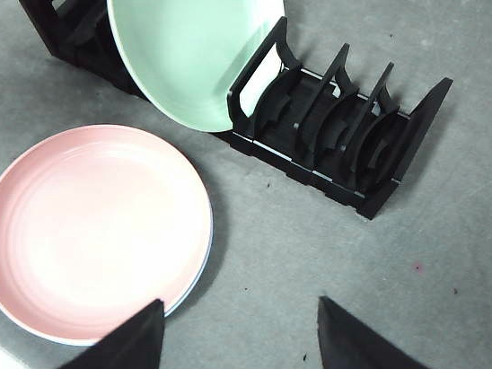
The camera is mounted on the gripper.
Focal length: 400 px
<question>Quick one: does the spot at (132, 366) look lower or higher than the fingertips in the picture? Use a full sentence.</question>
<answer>The spot at (132, 366) is lower in the picture.</answer>
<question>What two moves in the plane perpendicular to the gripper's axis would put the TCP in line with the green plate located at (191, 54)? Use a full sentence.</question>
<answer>Aligning the claw with the green plate located at (191, 54) in the gripper frame takes 4.5 centimetres left and 7.4 centimetres up.</answer>
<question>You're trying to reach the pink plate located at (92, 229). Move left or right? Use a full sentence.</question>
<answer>Aligning the TCP with the pink plate located at (92, 229) requires a shift to the left.</answer>
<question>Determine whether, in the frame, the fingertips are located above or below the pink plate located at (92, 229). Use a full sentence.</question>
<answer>In the frame, the fingertips are below the pink plate located at (92, 229).</answer>
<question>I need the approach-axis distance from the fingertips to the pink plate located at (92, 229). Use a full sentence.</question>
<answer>The gripper's remaining advance to be level with the pink plate located at (92, 229) is 24.9 centimetres.</answer>
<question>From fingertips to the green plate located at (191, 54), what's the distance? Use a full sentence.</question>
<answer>The distance from the fingertips to the green plate located at (191, 54) is 32.3 centimetres.</answer>
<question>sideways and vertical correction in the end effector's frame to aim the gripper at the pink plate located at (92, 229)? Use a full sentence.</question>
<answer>The sideways and vertical offset from the gripper's axis to the pink plate located at (92, 229) is 13.8 centimetres left and 8.0 centimetres down.</answer>
